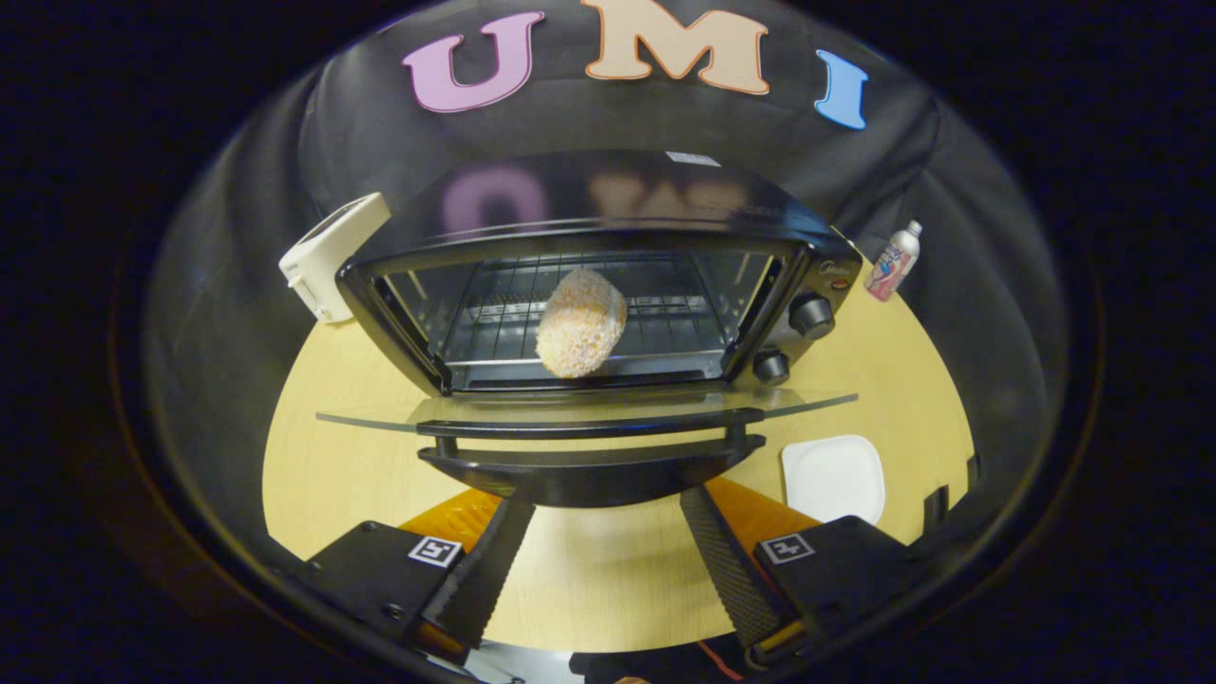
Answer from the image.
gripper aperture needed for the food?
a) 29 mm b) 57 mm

b) 57 mm

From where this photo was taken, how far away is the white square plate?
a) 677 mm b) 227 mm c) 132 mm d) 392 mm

b) 227 mm

